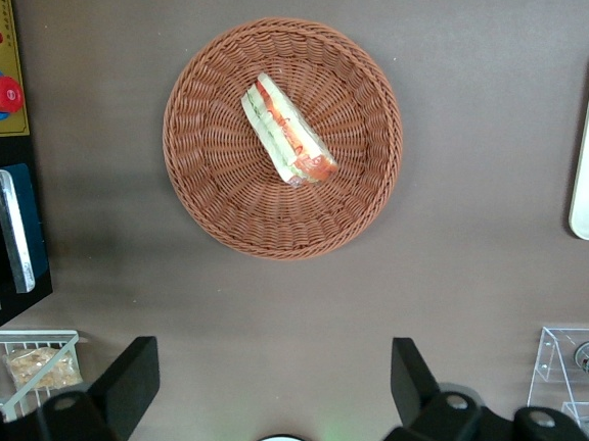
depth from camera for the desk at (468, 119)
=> about 51.0 centimeters
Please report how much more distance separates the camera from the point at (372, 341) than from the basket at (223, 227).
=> about 8.2 centimeters
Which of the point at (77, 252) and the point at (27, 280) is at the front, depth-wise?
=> the point at (27, 280)
